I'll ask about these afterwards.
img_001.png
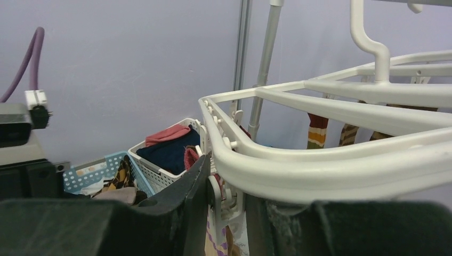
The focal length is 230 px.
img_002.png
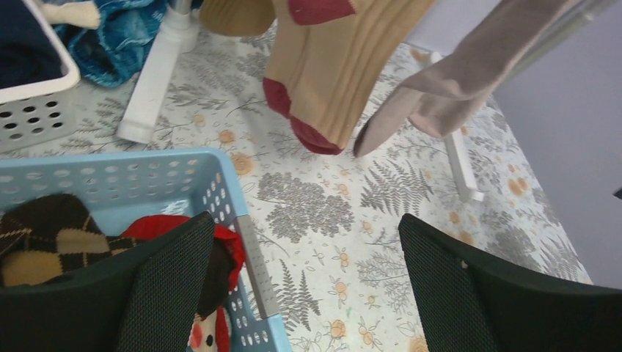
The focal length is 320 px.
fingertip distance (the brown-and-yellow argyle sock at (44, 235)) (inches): 8.9
